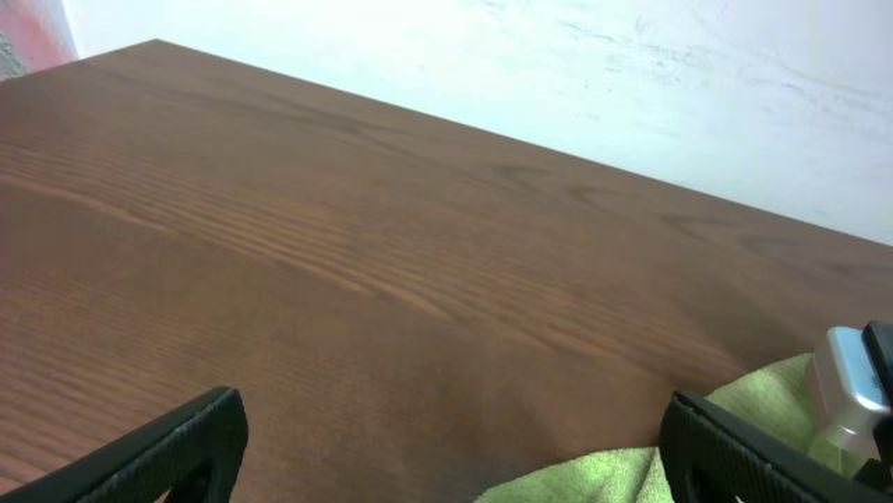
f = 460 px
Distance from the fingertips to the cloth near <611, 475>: 20.7 cm.
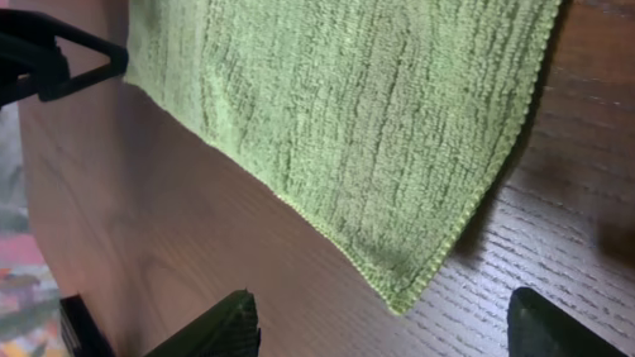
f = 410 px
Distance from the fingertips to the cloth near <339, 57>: 10.4 cm.
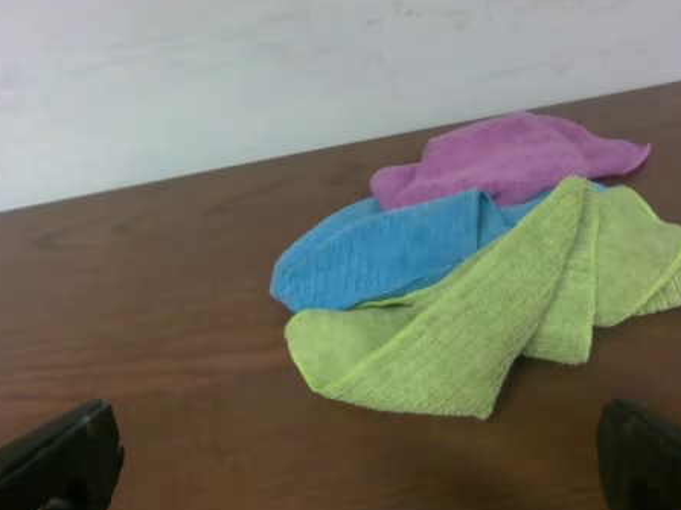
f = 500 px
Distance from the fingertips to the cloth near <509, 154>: 38.5 cm.
